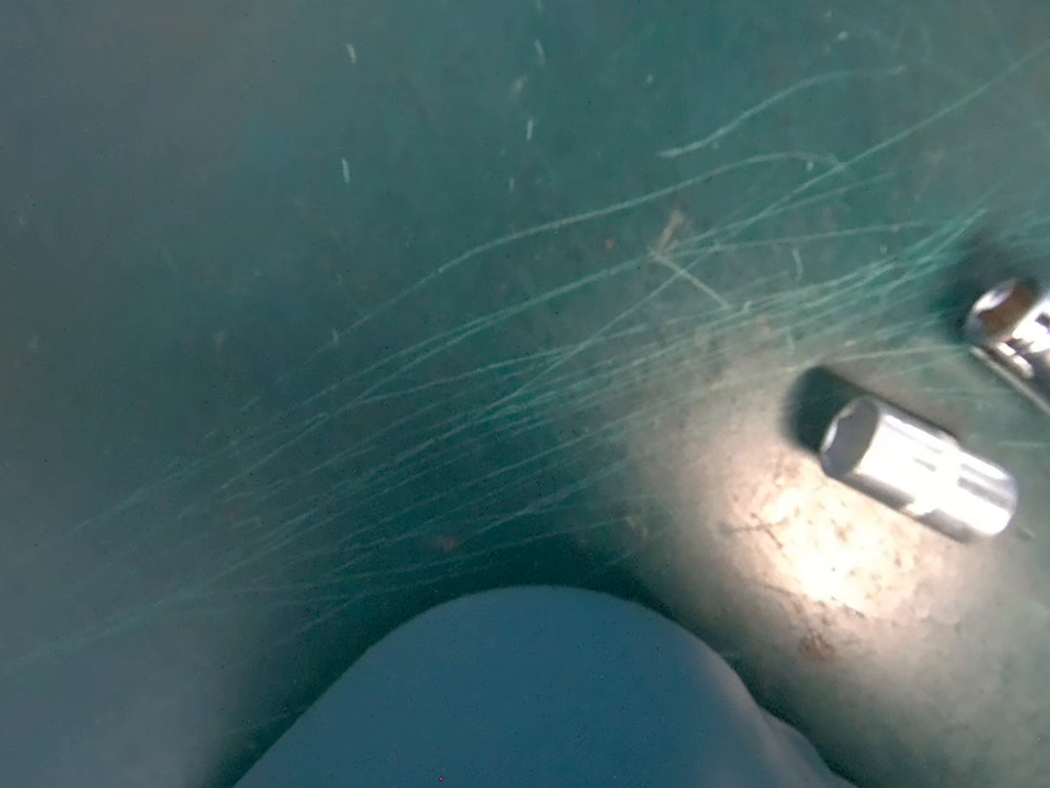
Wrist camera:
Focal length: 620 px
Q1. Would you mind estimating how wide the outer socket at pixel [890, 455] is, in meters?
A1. 0.012 meters or so.

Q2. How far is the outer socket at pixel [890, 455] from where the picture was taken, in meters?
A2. Approximately 0.087 meters.

